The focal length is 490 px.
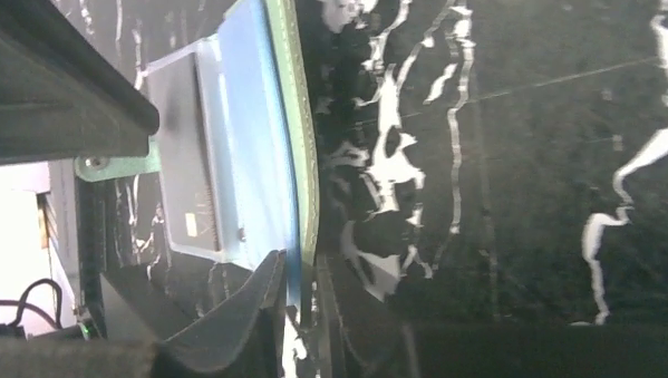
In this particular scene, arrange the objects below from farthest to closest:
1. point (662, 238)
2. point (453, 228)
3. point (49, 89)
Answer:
point (49, 89) > point (453, 228) > point (662, 238)

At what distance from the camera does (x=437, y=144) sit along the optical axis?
0.128 m

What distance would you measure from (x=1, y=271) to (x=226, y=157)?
726 mm

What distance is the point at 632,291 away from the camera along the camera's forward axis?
9.6cm

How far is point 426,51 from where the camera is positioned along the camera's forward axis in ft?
0.416

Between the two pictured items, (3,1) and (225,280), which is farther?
(225,280)

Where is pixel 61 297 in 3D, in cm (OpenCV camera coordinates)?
(-35.2, 14.0, 60.0)

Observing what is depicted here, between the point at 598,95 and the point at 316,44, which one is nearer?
the point at 598,95

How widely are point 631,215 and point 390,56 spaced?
72mm

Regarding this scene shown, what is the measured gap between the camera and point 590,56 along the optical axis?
97 mm

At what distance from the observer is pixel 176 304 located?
0.992 ft

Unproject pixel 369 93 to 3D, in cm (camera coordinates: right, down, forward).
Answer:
(1.0, -2.8, 14.4)

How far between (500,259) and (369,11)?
0.077 meters

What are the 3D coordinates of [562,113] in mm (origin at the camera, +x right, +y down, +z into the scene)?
(47, -16, 102)

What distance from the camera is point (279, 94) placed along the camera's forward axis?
13.8 cm

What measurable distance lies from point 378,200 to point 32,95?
0.464ft

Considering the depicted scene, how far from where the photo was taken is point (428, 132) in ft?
0.426

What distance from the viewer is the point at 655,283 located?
0.093m

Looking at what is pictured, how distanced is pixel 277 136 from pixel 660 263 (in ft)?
0.309

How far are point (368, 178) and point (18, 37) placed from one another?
0.136 meters

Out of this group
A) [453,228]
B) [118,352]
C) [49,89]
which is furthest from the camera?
[49,89]

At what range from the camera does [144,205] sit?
0.327 m
